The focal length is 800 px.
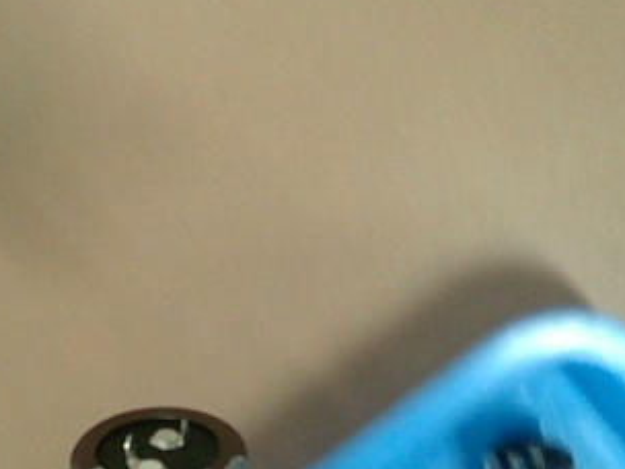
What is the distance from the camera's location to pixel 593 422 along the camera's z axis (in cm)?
30.2

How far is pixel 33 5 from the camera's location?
25.5 centimetres

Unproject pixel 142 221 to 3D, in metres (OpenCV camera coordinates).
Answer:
(-0.060, -0.005, 0.274)

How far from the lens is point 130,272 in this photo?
10.96 inches

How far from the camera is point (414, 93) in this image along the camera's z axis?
10.68 inches

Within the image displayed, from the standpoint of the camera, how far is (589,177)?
28.2cm

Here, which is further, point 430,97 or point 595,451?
point 595,451

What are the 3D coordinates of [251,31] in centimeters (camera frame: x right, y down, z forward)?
(-2.0, -6.7, 26.3)

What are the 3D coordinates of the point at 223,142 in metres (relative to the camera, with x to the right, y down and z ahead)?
(-0.031, -0.031, 0.270)

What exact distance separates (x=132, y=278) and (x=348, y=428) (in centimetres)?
9.7

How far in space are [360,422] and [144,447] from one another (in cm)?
16.9

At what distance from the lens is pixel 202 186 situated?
0.273 metres

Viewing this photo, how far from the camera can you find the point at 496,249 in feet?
0.939

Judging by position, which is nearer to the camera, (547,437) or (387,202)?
(387,202)

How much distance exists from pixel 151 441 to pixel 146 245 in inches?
5.62

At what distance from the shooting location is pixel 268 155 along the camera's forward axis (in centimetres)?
27.2

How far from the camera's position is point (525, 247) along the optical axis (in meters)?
0.287

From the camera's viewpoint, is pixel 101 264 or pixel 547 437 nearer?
pixel 101 264

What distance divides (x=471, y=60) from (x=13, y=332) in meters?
0.186

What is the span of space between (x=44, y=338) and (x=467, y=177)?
16.0 centimetres

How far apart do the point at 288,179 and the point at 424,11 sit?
0.070 meters
